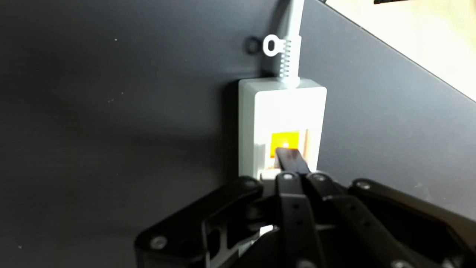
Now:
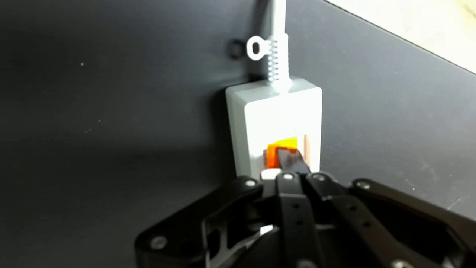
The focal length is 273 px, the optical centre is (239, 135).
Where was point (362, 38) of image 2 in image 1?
[369, 51]
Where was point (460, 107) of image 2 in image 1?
[458, 131]
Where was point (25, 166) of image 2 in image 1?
[49, 126]
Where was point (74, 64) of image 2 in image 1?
[111, 38]
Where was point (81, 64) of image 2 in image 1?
[115, 39]
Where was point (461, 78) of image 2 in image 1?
[460, 103]
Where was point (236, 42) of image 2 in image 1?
[254, 39]
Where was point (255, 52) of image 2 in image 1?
[270, 49]
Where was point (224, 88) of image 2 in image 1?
[237, 80]
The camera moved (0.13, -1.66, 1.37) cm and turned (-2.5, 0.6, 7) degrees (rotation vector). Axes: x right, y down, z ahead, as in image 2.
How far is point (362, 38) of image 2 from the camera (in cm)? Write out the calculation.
Match in image 1: (369, 51)
Lens distortion: small
Corrected for the turn = (369, 51) rotated by (2.5, -0.6, -7) degrees = (356, 23)
Disparity in y = 23 - 38 = -15 px
Pixels from centre = 23 - 135 = -112 px
Depth = (focal length × move down - pixels from centre × move ahead) / disparity = (273 × (-1.66) - (-112) × 1.37) / (-15) = (-453.18 - (-153.44)) / (-15) = -299.74 / (-15) = 20.0 cm
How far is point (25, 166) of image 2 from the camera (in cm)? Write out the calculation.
Match in image 1: (49, 126)
Lens distortion: small
Corrected for the turn = (49, 126) rotated by (2.5, -0.6, -7) degrees = (44, 138)
Disparity in y = 138 - 166 = -28 px
Pixels from centre = 138 - 135 = 3 px
Depth = (focal length × move down - pixels from centre × move ahead) / disparity = (273 × (-1.66) - 3 × 1.37) / (-28) = (-453.18 - 4.11) / (-28) = -457.29 / (-28) = 16.3 cm
